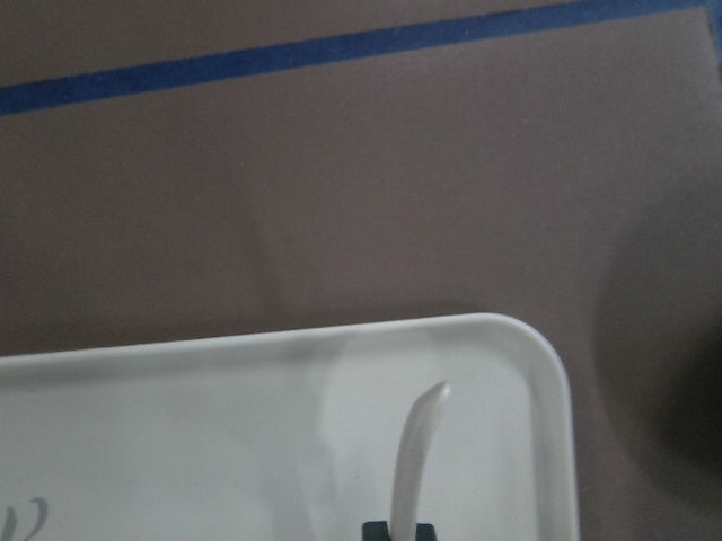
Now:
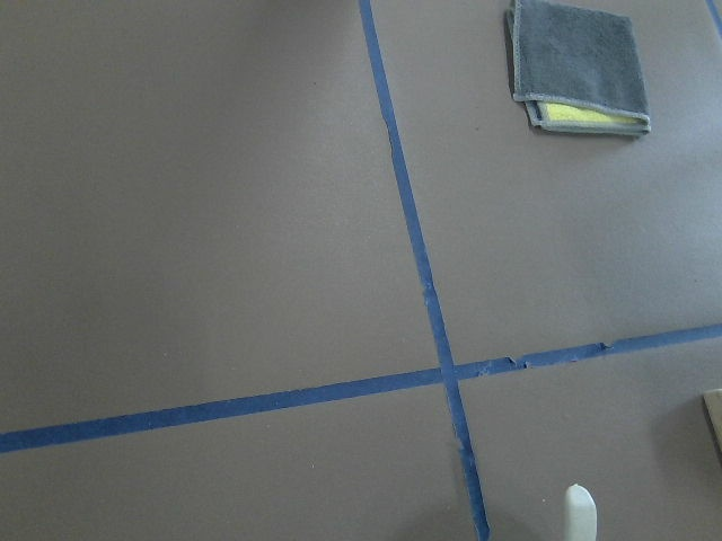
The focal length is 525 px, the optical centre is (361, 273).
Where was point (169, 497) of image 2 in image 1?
[331, 162]
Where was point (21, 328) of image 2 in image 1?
out of view
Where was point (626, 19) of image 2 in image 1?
out of view
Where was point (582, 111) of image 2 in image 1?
out of view
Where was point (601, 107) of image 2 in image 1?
out of view
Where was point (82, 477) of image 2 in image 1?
[210, 134]
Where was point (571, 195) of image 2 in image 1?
out of view
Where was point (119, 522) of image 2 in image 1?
[269, 193]
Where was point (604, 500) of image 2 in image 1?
out of view
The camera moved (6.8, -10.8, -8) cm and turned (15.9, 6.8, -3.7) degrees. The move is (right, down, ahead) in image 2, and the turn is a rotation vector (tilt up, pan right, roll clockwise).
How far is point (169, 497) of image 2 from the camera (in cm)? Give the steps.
Same point in image 1: (331, 162)
Lens distortion: small
With the camera's turn undone = (331, 162) rotated by (-15.9, -6.8, 3.7) degrees = (271, 305)
Shift in y = 305 - 497 = -192 px
Pixels from centre = 305 - 273 = 32 px
Depth = (focal length * move down - pixels from centre * move ahead) / shift = (525 * (-10.8) - 32 * (-8)) / (-192) = (-5670 - (-256)) / (-192) = -5414 / (-192) = 28.2 cm
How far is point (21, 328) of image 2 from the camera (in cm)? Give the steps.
Same point in image 1: out of view, so can't triangulate
Depth by eye: about 28.6 cm
